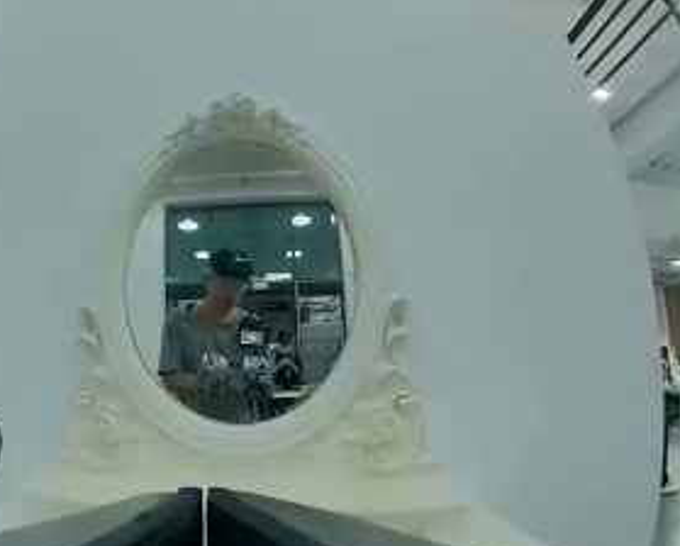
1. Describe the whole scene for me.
An oval mirror in an ornate cream frame stands in front of a plain pale wall, with dark gripper jaws at the bottom of the view. The mirror reflects a person in a dark cap and grey shirt holding some equipment, with ceiling lights behind. On the right edge, part of a larger indoor space is visible.
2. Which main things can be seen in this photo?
Ornate mirror, reflected person in a cap, pale wall, ceiling lights, dark gripper jaws
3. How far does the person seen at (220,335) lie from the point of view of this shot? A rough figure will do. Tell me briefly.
It's about 659 mm away.
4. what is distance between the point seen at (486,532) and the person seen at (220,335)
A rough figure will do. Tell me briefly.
Straight line: 645 mm.
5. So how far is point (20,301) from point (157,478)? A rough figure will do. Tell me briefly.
About 483 mm apart.
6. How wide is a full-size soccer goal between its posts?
About 7.3 metres (24 feet)
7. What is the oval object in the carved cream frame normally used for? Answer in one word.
Reflection
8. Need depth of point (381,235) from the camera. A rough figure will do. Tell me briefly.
Roughly 734 mm from the viewpoint.
